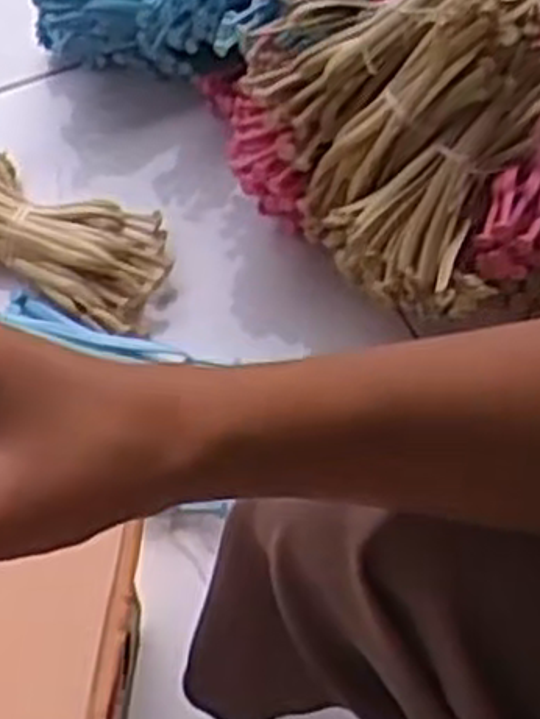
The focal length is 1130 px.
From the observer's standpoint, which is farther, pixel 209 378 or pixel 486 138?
pixel 486 138

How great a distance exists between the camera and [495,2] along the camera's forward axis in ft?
2.418

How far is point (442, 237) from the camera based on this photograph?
776 mm

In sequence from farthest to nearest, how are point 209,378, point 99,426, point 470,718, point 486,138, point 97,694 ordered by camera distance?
point 486,138 > point 97,694 > point 470,718 > point 209,378 > point 99,426

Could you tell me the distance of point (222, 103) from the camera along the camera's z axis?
925 millimetres

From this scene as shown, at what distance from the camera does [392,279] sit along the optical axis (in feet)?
2.554

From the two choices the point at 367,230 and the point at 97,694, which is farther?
the point at 367,230

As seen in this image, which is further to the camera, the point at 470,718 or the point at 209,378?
the point at 470,718

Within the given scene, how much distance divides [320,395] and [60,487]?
87 mm

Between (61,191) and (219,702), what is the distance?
60.6 cm

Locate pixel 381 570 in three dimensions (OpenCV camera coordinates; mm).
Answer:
(37, 71, 378)

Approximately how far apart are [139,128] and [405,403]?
2.511ft

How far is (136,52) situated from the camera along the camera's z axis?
918 mm

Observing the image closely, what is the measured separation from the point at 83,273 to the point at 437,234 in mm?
264

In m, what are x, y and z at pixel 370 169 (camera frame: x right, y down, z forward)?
(0.068, -0.128, 0.774)

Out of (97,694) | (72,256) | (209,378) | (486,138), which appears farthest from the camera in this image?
(72,256)

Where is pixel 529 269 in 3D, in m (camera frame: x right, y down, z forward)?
(0.180, -0.062, 0.800)

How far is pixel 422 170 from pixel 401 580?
45.0 cm

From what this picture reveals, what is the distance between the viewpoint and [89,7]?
887mm

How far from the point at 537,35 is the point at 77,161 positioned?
0.445 m

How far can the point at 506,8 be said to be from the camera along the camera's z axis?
743 mm

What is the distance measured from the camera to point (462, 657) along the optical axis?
1.310 ft

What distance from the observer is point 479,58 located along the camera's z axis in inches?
29.35
